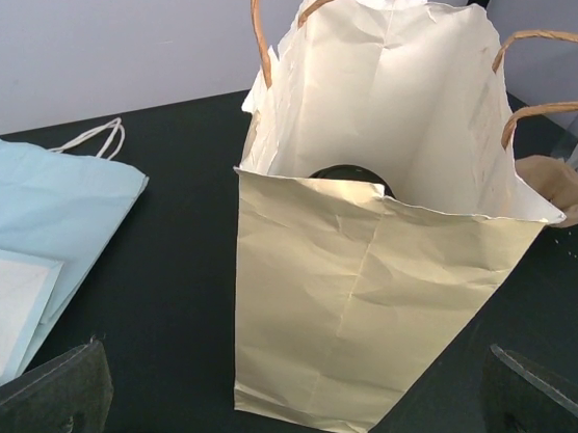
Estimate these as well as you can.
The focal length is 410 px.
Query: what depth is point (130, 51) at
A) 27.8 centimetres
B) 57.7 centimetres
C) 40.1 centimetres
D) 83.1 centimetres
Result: B
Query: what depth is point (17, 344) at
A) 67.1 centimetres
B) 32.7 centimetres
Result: B
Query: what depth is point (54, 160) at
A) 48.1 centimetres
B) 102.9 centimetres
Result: A
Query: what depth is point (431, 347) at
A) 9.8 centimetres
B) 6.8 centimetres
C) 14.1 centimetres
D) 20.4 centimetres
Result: D
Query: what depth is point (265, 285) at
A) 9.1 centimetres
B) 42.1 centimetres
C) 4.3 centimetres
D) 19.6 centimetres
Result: D
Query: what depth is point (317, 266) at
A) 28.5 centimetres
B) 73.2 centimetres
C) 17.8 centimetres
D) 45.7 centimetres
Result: C
